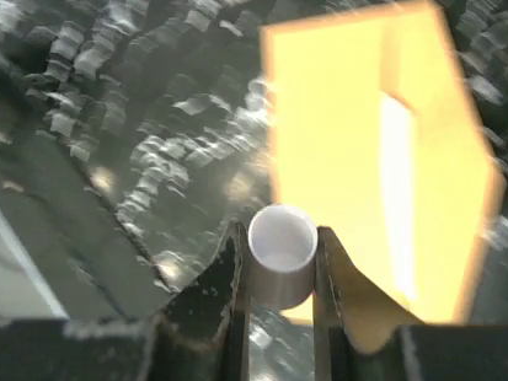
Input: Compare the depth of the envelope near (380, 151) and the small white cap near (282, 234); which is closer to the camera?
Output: small white cap
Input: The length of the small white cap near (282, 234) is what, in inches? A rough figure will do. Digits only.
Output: 1
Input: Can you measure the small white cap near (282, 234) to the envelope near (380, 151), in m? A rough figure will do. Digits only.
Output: 0.21
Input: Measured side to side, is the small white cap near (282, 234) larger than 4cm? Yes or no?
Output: no
